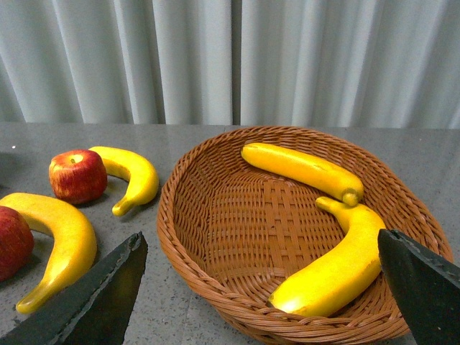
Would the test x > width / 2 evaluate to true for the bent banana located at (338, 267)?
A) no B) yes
B)
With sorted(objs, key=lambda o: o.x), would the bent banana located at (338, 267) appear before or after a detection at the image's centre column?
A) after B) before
A)
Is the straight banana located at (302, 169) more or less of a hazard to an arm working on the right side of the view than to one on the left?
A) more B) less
A)
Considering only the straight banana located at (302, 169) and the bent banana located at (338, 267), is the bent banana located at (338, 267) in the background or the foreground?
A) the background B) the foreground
B)
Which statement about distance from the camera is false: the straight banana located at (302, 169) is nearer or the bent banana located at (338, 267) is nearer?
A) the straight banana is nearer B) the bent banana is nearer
A)
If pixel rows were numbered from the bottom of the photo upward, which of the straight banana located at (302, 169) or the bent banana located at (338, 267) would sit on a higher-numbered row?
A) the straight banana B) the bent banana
A)
